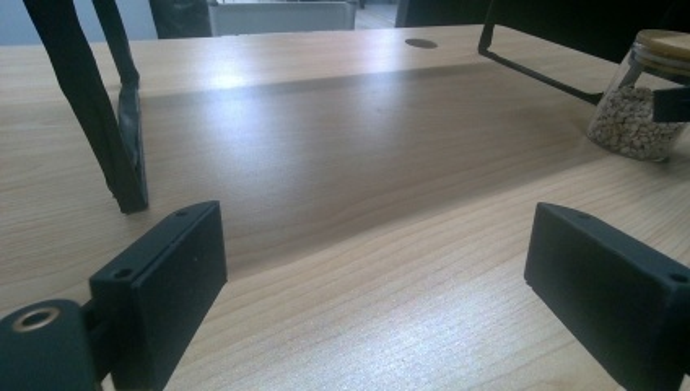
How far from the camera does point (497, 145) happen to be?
0.32 meters

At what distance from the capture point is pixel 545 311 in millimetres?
178

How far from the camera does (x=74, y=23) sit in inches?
5.30

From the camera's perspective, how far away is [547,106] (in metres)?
0.40

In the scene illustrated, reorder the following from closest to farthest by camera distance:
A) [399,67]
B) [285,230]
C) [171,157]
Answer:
[285,230] < [171,157] < [399,67]

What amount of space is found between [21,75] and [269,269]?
1.287 feet

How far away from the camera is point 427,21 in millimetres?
1389

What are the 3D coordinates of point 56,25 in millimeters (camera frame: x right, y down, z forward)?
(-108, -64, 132)

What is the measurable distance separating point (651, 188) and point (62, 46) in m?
0.38

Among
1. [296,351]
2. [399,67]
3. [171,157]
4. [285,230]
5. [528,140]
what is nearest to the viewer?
[296,351]

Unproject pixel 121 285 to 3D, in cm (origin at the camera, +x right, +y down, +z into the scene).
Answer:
(-3.8, 1.5, 6.0)

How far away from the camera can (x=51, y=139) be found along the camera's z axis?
0.908 feet

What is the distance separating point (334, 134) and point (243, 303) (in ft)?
0.59

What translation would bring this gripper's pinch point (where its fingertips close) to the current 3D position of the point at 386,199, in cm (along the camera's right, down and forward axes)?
(1.9, -0.5, 12.9)

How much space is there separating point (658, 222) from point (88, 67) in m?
0.34

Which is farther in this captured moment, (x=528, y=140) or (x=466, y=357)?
(x=528, y=140)

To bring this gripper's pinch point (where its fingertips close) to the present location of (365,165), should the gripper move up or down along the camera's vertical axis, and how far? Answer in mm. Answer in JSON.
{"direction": "up", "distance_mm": 31}

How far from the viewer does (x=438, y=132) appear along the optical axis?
0.33m

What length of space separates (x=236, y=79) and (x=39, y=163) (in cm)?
21.1

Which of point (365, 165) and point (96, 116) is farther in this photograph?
point (365, 165)

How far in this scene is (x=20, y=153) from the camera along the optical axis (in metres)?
0.26

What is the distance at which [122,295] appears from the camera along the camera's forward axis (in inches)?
2.38

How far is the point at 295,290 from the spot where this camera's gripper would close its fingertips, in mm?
84

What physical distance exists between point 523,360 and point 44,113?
0.41m

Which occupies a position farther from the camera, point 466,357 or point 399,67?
point 399,67

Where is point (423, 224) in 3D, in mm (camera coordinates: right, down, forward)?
(50, 18, 225)

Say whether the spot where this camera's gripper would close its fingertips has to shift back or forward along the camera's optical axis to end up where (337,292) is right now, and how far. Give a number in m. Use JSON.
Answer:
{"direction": "forward", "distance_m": 0.066}
